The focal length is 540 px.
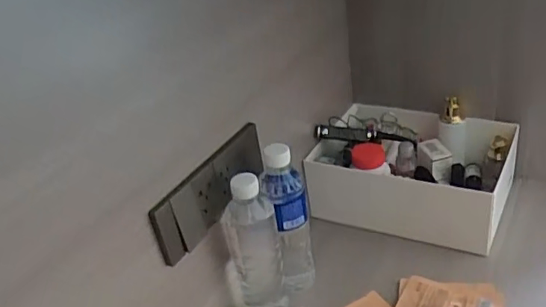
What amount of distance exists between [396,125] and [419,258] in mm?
238

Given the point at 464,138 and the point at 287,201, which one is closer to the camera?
the point at 287,201

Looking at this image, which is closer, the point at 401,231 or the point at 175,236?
the point at 175,236

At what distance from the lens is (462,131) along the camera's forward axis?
847mm

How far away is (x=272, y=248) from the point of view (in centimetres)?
69.0

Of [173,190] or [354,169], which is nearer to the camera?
[173,190]

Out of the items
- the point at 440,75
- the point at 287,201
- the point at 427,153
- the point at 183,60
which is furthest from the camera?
the point at 440,75

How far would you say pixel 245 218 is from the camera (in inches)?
25.27

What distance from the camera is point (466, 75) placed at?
3.091 feet

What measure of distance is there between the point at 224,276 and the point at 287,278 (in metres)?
0.10

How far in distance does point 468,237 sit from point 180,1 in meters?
0.50

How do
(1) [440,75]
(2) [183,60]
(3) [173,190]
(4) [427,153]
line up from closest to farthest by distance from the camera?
(3) [173,190], (2) [183,60], (4) [427,153], (1) [440,75]

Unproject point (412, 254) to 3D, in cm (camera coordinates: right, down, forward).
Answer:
(21.6, 15.6, 82.0)

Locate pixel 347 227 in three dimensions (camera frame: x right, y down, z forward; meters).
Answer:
(0.120, 0.119, 0.865)

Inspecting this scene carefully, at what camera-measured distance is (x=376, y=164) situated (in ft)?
2.68

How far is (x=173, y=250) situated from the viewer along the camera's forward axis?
0.60 m

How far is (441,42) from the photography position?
86.1cm

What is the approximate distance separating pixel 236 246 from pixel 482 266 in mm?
358

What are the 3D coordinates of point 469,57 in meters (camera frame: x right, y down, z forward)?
(0.334, -0.163, 0.900)

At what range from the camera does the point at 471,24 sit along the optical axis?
0.84 meters

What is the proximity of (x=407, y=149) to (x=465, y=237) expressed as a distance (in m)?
0.17

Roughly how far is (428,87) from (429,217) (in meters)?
0.28

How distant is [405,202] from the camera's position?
781 millimetres
